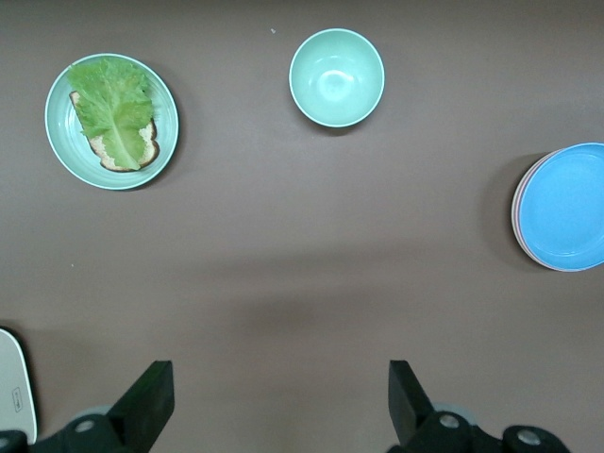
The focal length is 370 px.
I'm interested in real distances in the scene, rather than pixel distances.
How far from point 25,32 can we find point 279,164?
43.1 centimetres

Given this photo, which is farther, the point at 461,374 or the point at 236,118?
the point at 461,374

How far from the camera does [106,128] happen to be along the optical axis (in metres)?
0.542

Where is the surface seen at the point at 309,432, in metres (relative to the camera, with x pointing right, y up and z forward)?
(0.007, -0.354, 0.637)

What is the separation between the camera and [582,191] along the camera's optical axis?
580mm

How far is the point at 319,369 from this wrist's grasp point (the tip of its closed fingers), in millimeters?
491

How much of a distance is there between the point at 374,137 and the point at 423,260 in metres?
0.216

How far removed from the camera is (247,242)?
59.3 cm

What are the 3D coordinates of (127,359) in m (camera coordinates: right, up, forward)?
(-0.301, -0.218, 0.616)

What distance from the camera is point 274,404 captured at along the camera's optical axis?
62.9cm

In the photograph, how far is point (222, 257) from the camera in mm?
596

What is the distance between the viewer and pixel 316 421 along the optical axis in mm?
634

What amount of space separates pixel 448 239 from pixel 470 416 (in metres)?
0.318

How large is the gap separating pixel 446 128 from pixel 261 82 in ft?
0.981

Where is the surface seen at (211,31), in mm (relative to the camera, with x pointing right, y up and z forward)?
(-142, 304, 554)

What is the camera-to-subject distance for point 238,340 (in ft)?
2.012

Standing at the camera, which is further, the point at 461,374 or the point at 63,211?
the point at 461,374

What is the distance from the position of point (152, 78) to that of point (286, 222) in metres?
0.297

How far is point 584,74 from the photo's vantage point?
22.34 inches

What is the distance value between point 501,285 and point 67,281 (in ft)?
2.367

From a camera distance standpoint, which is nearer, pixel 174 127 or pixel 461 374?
pixel 174 127

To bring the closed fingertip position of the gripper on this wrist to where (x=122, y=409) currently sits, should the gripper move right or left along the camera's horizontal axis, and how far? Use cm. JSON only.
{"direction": "left", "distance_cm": 4.8}

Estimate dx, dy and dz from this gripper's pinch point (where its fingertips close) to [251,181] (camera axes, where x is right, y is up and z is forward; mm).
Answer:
(-75, 140, 418)

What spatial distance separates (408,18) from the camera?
554 millimetres

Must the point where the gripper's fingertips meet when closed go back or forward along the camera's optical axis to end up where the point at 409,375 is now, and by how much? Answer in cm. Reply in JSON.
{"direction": "back", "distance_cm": 3.1}
